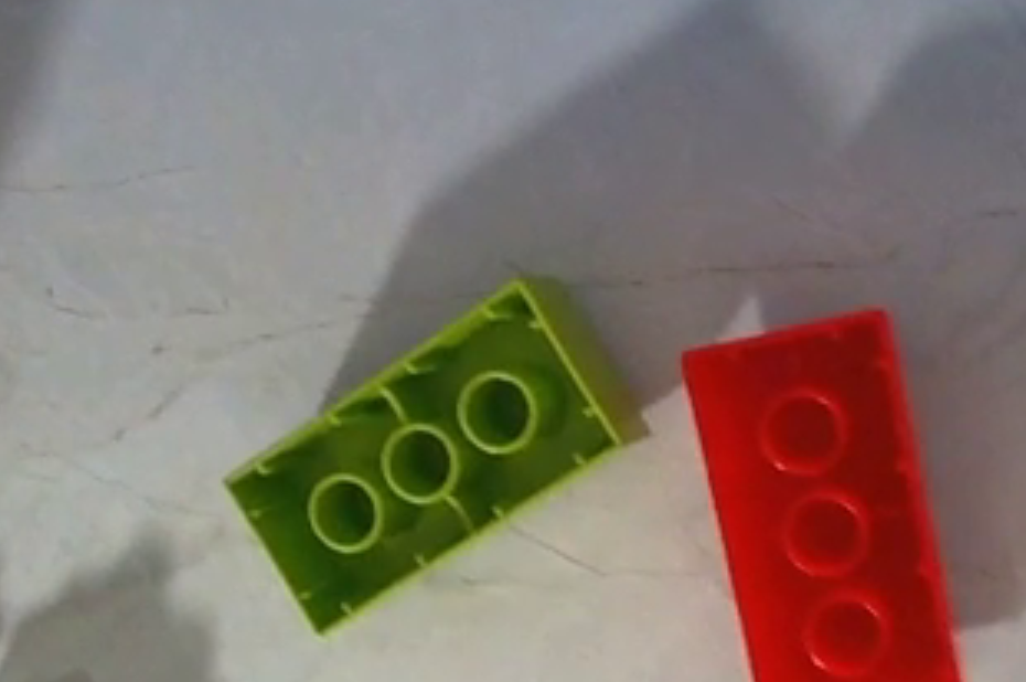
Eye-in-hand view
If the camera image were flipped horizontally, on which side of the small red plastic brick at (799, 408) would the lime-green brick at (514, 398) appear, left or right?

right

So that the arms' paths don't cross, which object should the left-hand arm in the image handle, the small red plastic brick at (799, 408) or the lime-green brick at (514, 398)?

the lime-green brick

